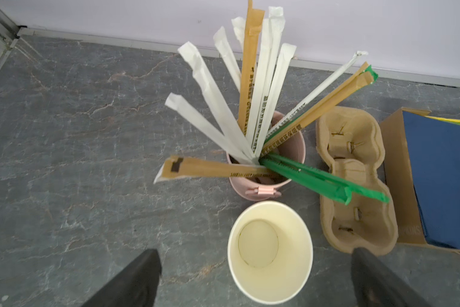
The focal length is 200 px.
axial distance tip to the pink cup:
130 millimetres
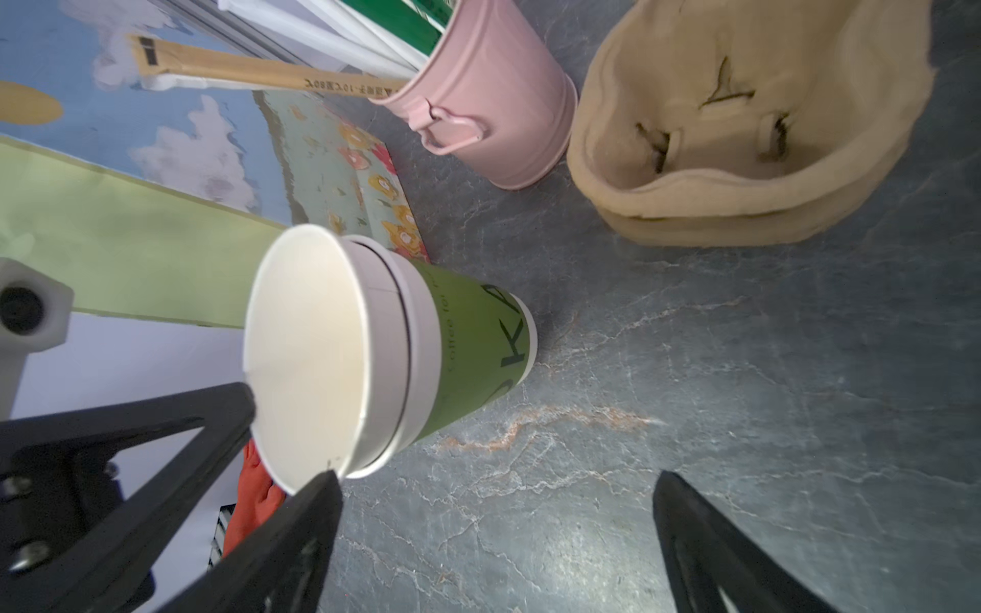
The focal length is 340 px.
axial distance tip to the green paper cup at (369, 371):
20 millimetres
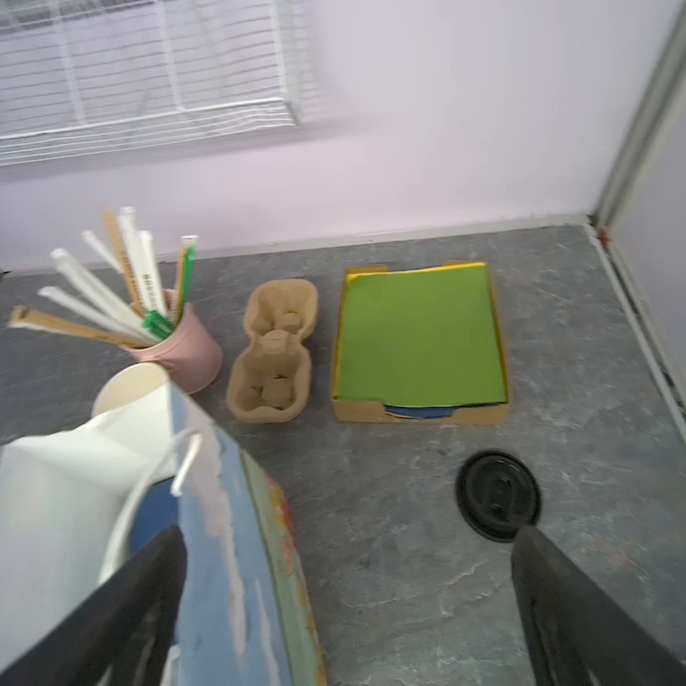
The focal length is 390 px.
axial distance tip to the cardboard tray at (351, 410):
319 millimetres
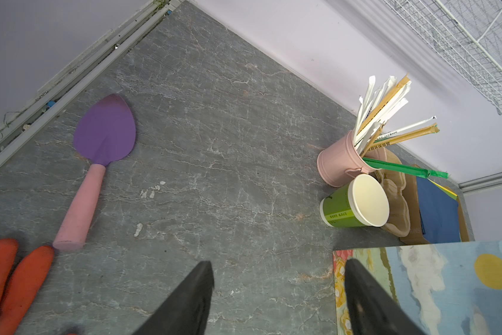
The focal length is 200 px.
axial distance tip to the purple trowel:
225 millimetres
